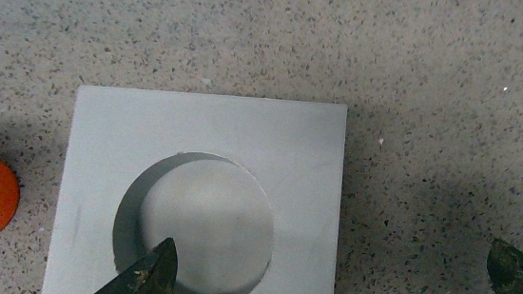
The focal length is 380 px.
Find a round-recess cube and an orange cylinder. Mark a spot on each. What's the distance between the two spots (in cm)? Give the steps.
Round-recess cube: pixel (294, 169), depth ≈ 11.7 cm
Orange cylinder: pixel (0, 198), depth ≈ 18.9 cm
Offset in the image plane ≈ 14.9 cm
Depth offset = 18.9 − 11.7 = 7.2 cm
Total distance = √(offset in the image plane² + depth offset²) = √(14.9² + 7.2²) = 16.5 cm
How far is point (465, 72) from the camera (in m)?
0.200
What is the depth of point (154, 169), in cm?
12.2
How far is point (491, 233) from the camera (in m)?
0.187
